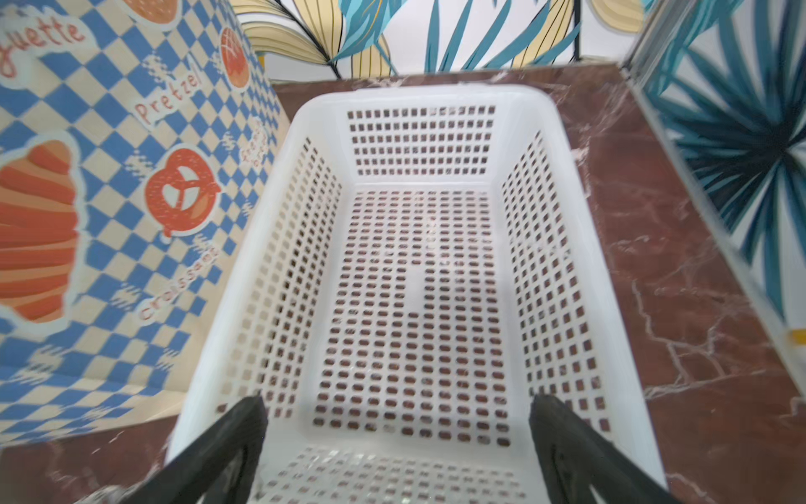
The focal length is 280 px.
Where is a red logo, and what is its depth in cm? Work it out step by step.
Location: (183, 190)
Endpoints: (149, 212), (212, 172)
Span in the image = √((212 - 149)² + (212 - 172)²) = 75 px
True span ≈ 5.3 cm
Depth = focal length · true span / span in the image = 280 · 5.3 / 75 = 19.8 cm
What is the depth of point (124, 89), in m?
0.153
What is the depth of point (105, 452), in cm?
26.5
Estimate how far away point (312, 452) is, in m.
0.234
